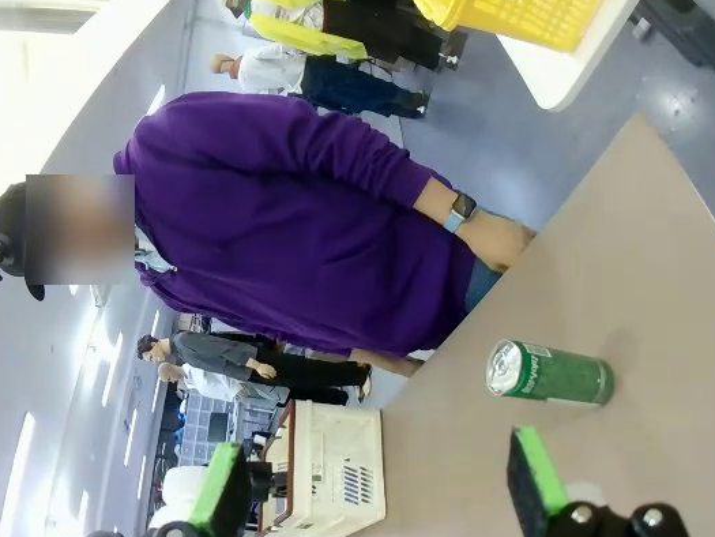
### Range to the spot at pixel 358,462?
Approx. 91.4 cm.

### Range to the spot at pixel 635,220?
Approx. 48.2 cm.

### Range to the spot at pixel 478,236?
Approx. 80.9 cm.

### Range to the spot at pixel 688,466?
Approx. 34.2 cm.

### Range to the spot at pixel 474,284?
Approx. 91.6 cm.

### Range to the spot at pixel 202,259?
Approx. 82.7 cm.

